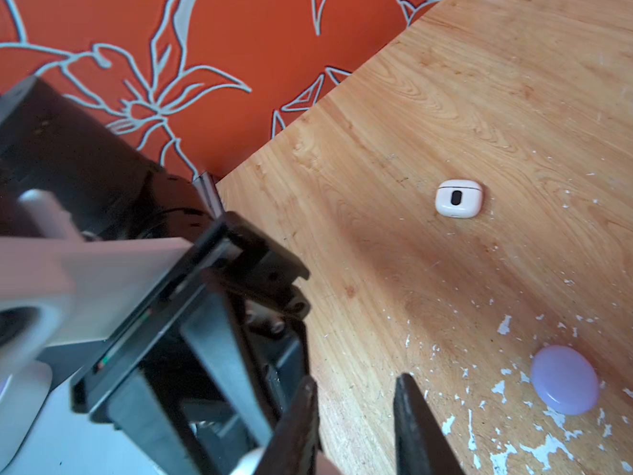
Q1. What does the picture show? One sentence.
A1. A worn wooden surface holds a small white case and a round purple object, with black and white robot parts at the left and an orange-red surface with pale line drawings behind.

Q2. How far ahead, along the approach direction, is the lavender puck-shaped case @ (564, 380) from the gripper fingers (centimeters)?
A2. roughly 11.4 centimetres

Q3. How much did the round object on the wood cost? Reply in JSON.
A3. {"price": null, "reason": "The photo can't show what it cost."}

Q4. Sideways move to line up with the lavender puck-shaped case @ (564, 380), please. [centimeters]
A4. right 17.4 centimetres

